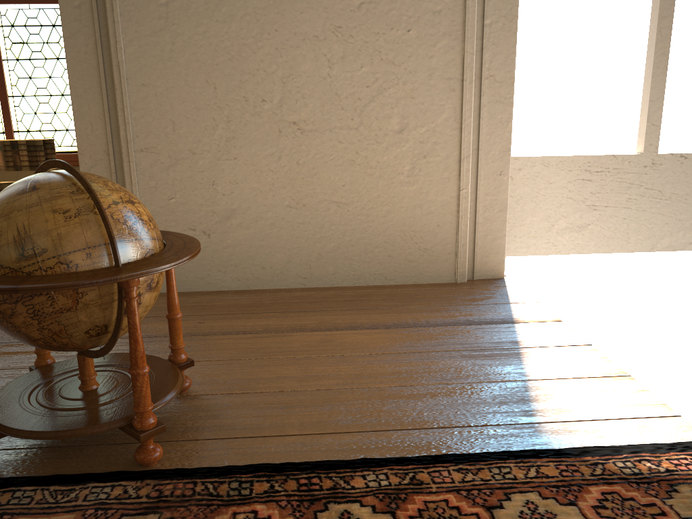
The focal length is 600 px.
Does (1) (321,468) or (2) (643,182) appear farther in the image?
(2) (643,182)

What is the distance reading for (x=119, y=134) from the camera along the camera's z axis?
545 cm

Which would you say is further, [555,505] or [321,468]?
[321,468]

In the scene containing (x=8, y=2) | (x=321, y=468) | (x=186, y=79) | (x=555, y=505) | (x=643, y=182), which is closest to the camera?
(x=555, y=505)

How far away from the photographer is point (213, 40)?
521 centimetres

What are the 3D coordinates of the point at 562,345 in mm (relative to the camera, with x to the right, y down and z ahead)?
(1554, 532, 4299)

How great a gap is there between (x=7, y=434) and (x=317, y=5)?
412 centimetres

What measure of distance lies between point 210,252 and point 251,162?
36.9 inches

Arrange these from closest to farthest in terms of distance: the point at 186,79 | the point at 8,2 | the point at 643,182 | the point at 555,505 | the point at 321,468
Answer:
1. the point at 555,505
2. the point at 321,468
3. the point at 186,79
4. the point at 8,2
5. the point at 643,182

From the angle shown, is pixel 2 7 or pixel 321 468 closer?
pixel 321 468

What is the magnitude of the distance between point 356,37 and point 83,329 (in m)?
3.68

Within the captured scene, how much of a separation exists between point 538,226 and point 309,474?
497cm

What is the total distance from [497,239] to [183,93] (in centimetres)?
326

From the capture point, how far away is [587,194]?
6824 mm

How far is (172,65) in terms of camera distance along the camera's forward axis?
524 centimetres

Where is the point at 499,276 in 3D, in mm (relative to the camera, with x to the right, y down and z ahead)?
(1544, 53, 6044)

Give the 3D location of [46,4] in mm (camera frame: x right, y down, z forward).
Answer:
(-2947, -2632, 5905)

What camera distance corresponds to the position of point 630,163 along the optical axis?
6.77 m

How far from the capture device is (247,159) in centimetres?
549

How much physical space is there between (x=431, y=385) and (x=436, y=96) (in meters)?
2.91

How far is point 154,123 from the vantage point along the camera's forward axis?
211 inches

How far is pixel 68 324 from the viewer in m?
2.72

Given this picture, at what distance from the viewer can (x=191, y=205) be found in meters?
5.56
